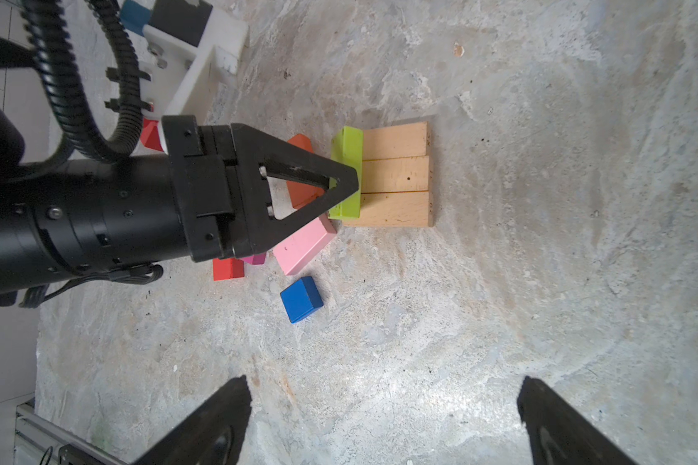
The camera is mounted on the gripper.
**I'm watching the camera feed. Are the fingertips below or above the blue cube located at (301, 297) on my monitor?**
below

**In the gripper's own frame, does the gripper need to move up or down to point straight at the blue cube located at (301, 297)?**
down

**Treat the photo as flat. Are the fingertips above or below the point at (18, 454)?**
above

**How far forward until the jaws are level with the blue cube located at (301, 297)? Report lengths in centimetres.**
about 13.9 centimeters

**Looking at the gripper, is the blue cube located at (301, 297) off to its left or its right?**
left

